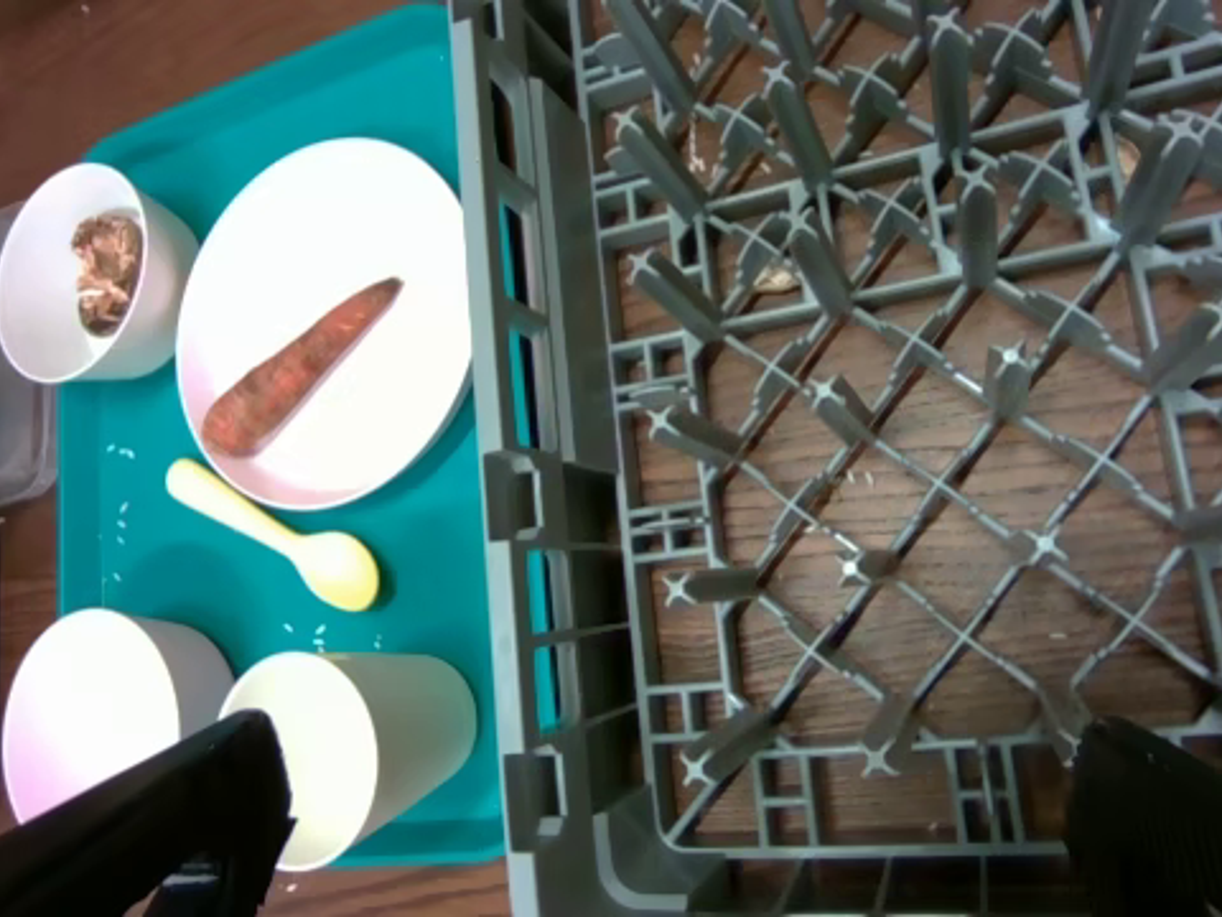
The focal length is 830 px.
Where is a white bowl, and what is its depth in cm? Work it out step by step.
Pixel: (52, 347)
Endpoints: (67, 381), (119, 171)
Apparent span = sqrt((119 - 67)**2 + (381 - 171)**2) = 216 px
Physical span ~ 11.8 cm
Depth = focal length * physical span / apparent span = 830 * 11.8 / 216 = 45.3 cm
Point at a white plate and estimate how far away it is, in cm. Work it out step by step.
Pixel: (339, 220)
Endpoints: (323, 143), (323, 508)
Apparent span = 508 - 143 = 365 px
Physical span ~ 18.1 cm
Depth = focal length * physical span / apparent span = 830 * 18.1 / 365 = 41.2 cm
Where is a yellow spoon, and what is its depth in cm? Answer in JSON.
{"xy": [329, 556], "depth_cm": 39.2}
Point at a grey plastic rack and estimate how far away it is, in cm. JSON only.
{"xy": [1182, 149], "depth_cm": 22.3}
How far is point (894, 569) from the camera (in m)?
0.311
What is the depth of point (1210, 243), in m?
0.288
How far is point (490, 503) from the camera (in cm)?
26.9
